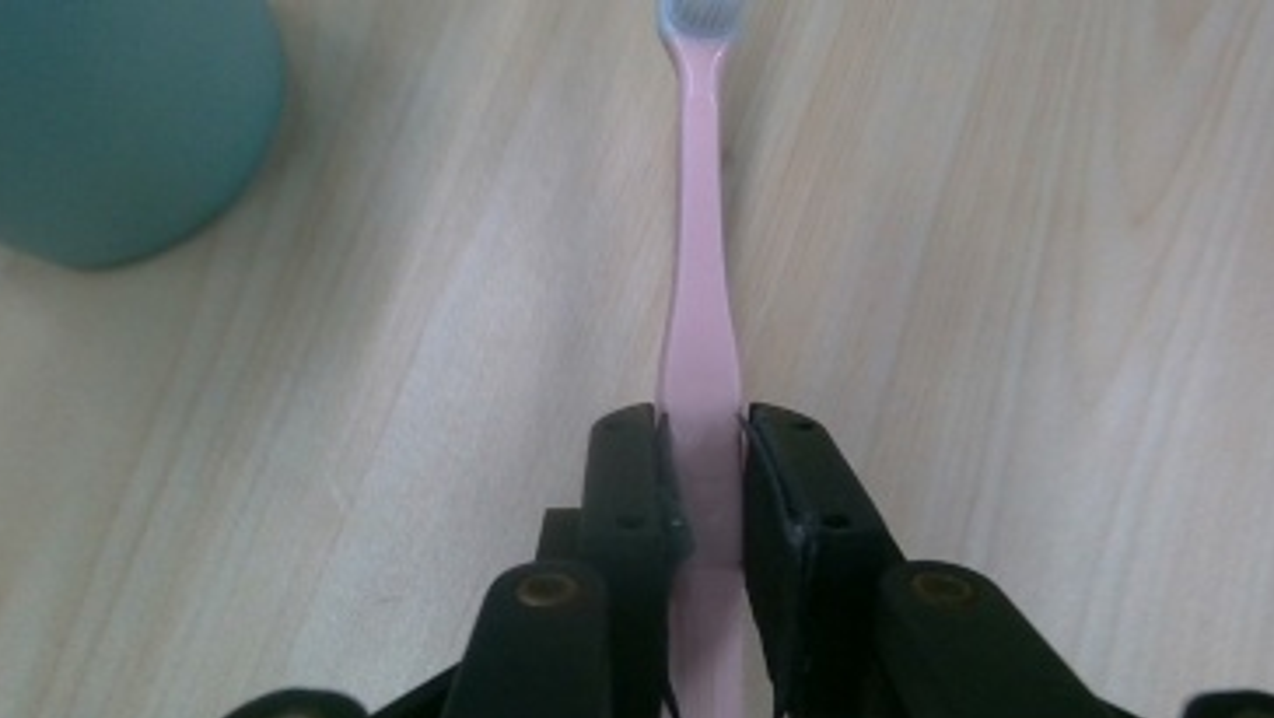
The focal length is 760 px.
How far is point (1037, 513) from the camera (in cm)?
13.6
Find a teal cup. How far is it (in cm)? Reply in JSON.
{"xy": [85, 110], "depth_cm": 9.7}
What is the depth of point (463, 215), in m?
0.139
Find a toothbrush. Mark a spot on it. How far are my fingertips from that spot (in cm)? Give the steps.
Where the fingertips would meet: at (699, 464), depth ≈ 11.2 cm
Toothbrush: at (698, 394), depth ≈ 10.4 cm
Ahead = object depth − fingertip depth = 10.4 − 11.2 = -0.8 cm
Right of the fingertips ≈ -0.1 cm
Down from the fingertips ≈ -1.0 cm
Total distance = √(ahead² + right² + down²) = √((-0.8)² + (-0.1)² + (-1.0)²) = 1.3 cm
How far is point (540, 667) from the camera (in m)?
0.061
